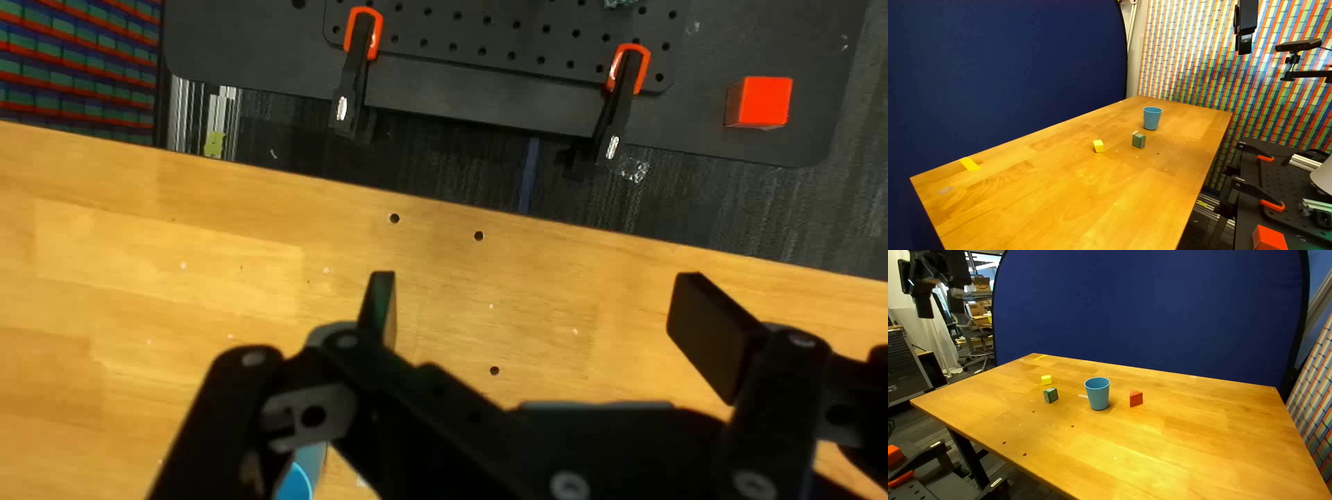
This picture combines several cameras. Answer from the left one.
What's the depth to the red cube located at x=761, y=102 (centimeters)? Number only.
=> 43.0
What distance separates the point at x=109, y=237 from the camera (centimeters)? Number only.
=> 49.8
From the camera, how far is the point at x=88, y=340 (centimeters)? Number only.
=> 51.3
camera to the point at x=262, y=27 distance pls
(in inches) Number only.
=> 18.8
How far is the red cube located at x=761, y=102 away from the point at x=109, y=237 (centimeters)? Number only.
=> 60.8
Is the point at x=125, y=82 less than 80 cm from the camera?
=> no
